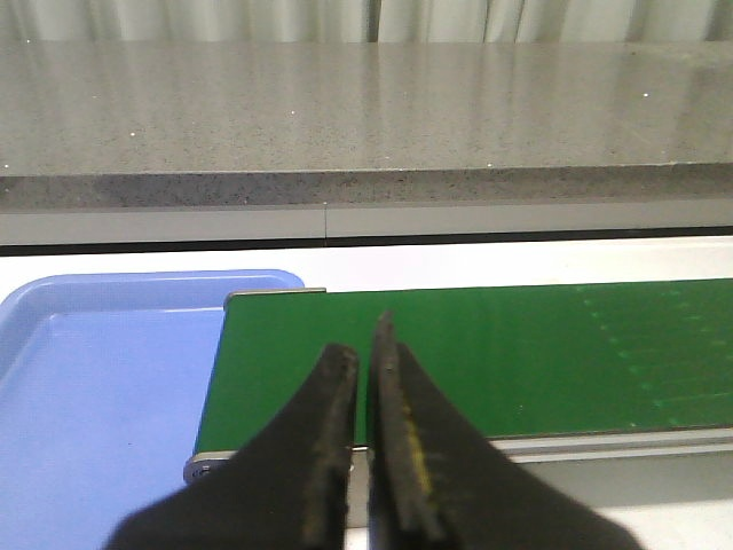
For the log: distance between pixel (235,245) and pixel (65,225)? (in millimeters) Roughly 179 mm.
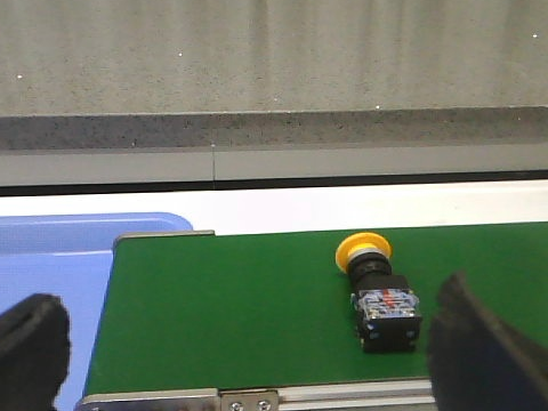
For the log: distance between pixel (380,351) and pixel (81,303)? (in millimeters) Roughly 258 mm.
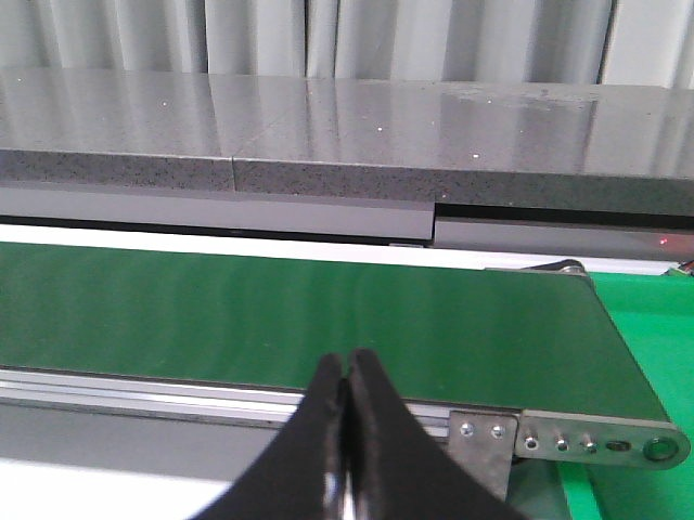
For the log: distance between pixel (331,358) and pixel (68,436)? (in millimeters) Roughly 316 mm.
